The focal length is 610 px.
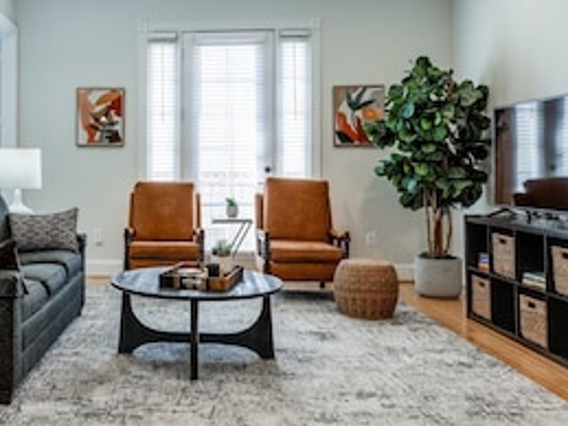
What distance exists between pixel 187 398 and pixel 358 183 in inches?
147

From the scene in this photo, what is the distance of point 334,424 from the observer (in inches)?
105

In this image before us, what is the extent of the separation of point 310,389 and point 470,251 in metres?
2.26

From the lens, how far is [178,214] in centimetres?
548

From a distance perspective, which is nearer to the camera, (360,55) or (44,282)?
(44,282)

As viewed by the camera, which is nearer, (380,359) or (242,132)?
(380,359)

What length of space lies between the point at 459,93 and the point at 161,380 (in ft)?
11.7

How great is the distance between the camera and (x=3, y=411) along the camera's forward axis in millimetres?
2565

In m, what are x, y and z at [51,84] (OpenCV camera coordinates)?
(-2.40, -1.32, 5.87)

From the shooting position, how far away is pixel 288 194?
224 inches

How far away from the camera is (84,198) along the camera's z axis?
5.96m

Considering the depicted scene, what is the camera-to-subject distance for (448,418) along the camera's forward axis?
2.84 meters

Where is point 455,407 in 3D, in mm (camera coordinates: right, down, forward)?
(746, 877, 2972)

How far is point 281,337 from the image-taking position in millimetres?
3994

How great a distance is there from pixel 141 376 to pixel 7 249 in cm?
96

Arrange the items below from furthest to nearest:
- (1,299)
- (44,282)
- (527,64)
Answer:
1. (527,64)
2. (44,282)
3. (1,299)

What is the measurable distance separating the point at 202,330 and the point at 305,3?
12.0 feet

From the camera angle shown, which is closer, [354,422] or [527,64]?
[354,422]

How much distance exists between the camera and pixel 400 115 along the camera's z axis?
534 cm

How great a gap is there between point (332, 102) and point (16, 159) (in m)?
3.10

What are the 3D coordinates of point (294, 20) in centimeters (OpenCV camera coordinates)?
(7, -193, 608)

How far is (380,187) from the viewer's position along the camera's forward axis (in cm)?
623

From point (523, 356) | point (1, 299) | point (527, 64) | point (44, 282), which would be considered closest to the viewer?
point (1, 299)
